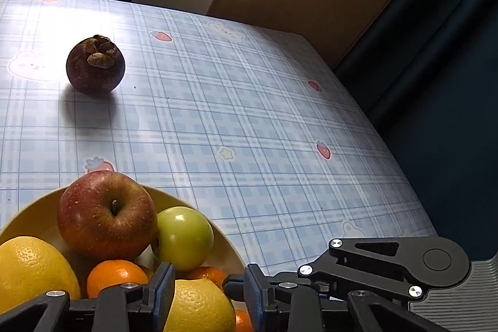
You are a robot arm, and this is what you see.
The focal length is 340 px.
Prompt: If someone meant to list the red apple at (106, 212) and the lemon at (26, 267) from right to left but mistakenly went left to right, which would they name first, the lemon or the red apple?
1. the red apple
2. the lemon
Response: 2

Prompt: From the viewpoint of someone standing in front of the camera but facing toward the lens, on which side, right or left, does the red apple sit relative to the lemon?
1. right
2. left
Response: 2

